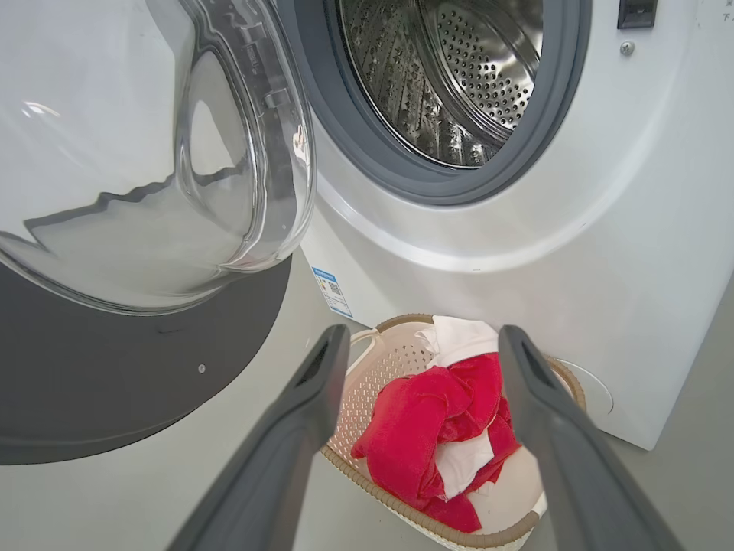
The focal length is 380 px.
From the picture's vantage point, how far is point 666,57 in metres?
0.211

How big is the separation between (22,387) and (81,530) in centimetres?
54.0

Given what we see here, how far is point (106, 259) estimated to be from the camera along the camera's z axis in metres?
0.266

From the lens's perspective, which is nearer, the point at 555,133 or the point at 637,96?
the point at 637,96

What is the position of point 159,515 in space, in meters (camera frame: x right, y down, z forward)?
(-0.303, 0.351, 0.574)

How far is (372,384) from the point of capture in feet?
1.736

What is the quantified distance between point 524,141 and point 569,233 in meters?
0.092

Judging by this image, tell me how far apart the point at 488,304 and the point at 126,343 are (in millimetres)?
357

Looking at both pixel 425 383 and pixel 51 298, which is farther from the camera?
pixel 425 383

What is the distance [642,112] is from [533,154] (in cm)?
9.6

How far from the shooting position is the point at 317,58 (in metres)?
0.458

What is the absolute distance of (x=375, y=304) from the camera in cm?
64.6

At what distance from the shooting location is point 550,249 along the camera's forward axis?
1.121 feet

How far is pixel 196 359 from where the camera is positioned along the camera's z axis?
34.6 cm

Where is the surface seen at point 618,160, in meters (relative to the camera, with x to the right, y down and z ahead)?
(0.192, -0.089, 0.265)

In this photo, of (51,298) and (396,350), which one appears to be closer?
(51,298)

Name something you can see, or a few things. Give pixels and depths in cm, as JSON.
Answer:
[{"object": "clothes", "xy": [430, 428], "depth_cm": 39.3}]

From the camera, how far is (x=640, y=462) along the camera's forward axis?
416 millimetres
